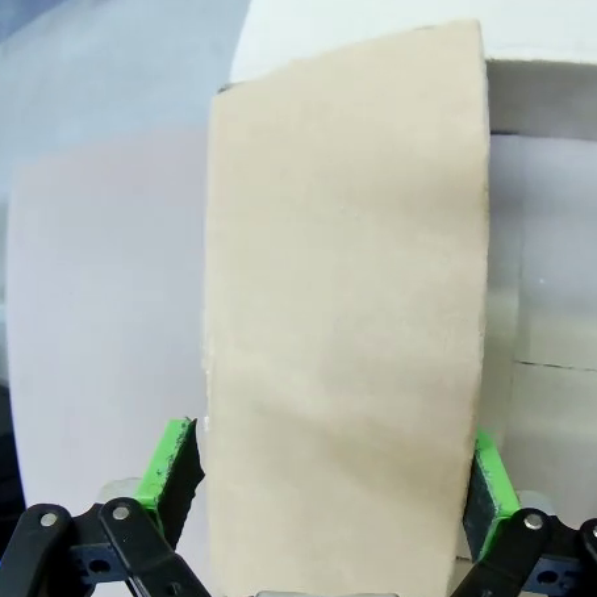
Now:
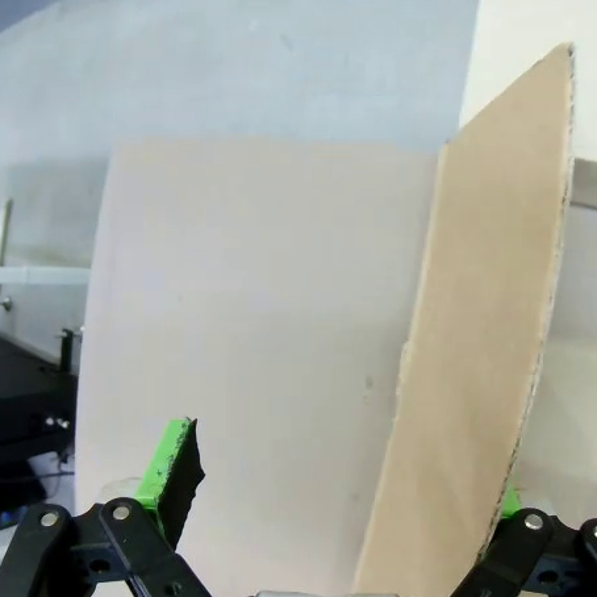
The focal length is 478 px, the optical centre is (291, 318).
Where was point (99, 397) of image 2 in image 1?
[30, 417]
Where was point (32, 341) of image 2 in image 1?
hidden
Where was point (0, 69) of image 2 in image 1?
out of view
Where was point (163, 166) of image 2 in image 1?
[52, 184]
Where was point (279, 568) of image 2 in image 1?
[204, 569]
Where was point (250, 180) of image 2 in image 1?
[119, 183]
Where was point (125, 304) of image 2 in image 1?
[37, 323]
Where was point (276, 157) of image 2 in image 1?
[138, 155]
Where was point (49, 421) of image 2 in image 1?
hidden
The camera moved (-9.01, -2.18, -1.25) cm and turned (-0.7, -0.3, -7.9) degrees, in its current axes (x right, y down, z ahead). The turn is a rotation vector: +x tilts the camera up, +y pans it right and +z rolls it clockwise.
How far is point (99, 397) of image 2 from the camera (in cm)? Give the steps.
In image 1: (30, 417)
Lens distortion: too large to triangulate
Depth by eye ≈ 47.8 cm
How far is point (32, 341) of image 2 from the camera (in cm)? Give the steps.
In image 1: hidden, so can't triangulate
Depth by eye ≈ 190.5 cm
